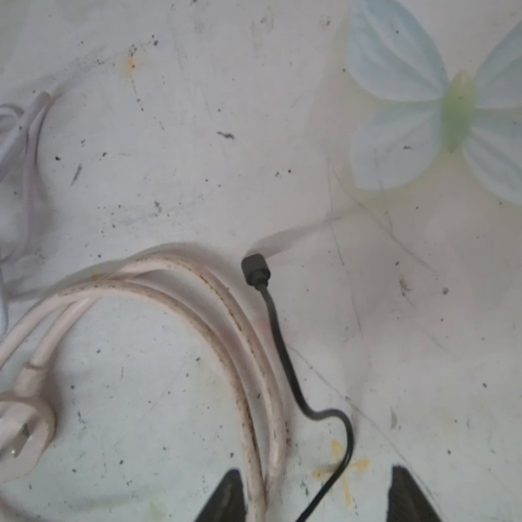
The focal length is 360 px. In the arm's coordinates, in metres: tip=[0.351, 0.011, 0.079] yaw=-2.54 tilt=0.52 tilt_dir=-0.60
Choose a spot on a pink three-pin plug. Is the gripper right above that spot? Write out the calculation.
Pink three-pin plug: pixel (2, 435)
Going straight down, the gripper lands at: (343, 403)
Offset right in the picture ≈ -0.154 m
Offset up in the picture ≈ -0.014 m
Picture right, in the arm's axes = (cos(yaw), sin(yaw)) = (cos(-2.54), sin(-2.54)) = (-0.824, -0.566)
Picture up, in the arm's axes = (-sin(yaw), cos(yaw)) = (0.566, -0.824)
Move = offset right × picture right + offset up × picture up = -0.154 × (-0.824, -0.566) + (-0.014) × (0.566, -0.824) = (0.119, 0.099) m
New position = tip + move = (0.351, 0.011) + (0.119, 0.099) = (0.470, 0.110) m
Distance to move = √(0.119² + 0.099²) = 0.155 m
Lined up (within 0.02 m)? 0.155 ≥ 0.02, so no
